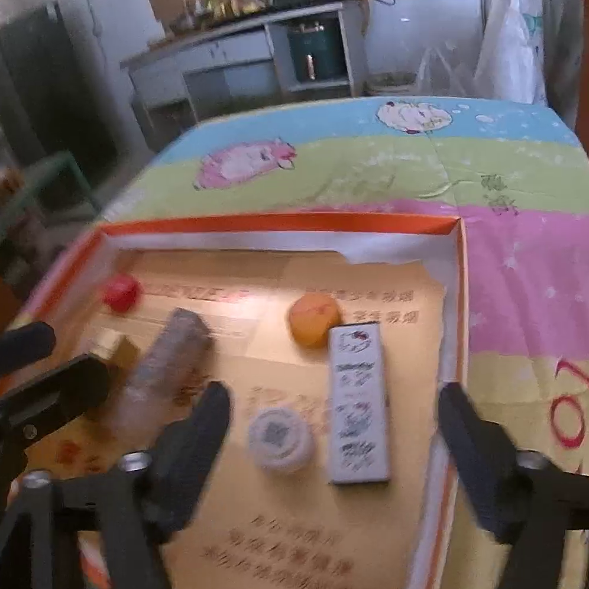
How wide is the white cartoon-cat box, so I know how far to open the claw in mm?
Something like 25 millimeters.
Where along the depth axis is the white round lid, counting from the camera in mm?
Approximately 144 millimeters.
